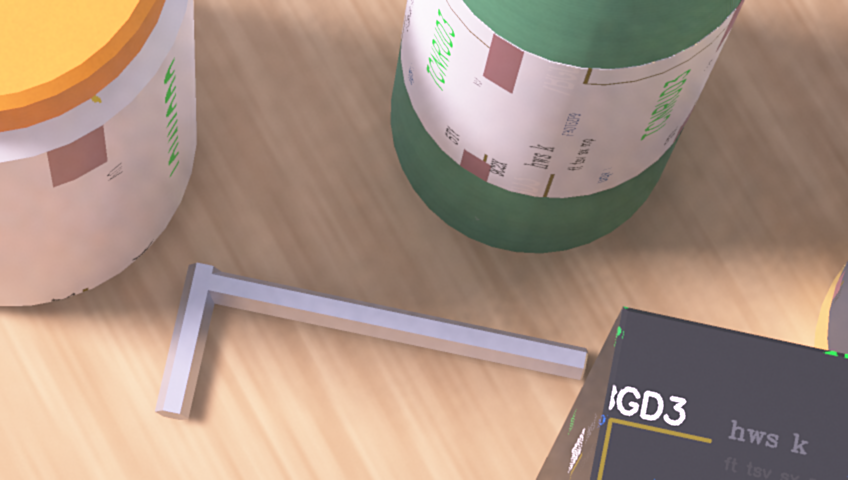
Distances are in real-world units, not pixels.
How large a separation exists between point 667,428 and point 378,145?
205 mm

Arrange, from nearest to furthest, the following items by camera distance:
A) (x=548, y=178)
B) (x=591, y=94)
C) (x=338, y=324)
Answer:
(x=591, y=94)
(x=548, y=178)
(x=338, y=324)

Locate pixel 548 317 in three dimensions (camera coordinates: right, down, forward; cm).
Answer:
(2.6, 1.6, 61.4)

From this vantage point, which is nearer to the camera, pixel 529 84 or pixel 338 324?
pixel 529 84

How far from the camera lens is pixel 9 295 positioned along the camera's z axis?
593 millimetres

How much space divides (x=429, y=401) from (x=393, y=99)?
6.3 centimetres

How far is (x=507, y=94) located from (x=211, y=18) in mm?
116

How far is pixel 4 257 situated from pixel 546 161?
0.106 metres

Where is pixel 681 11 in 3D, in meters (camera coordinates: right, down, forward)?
(0.042, -0.038, 0.487)

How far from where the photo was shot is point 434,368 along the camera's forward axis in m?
0.610

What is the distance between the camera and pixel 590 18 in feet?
1.592

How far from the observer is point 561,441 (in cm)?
50.4

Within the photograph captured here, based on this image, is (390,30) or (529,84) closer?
(529,84)

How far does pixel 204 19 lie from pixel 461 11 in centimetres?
12.6

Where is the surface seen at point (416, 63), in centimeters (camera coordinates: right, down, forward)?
(-0.1, -3.4, 56.4)

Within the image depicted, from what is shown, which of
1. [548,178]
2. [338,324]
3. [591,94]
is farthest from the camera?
[338,324]

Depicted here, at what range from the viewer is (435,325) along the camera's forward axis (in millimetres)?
606

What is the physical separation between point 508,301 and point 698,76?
0.093 m

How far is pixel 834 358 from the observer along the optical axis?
0.432 metres

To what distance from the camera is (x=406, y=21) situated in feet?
1.866

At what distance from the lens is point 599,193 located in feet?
1.911

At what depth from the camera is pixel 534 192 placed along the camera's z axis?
577mm
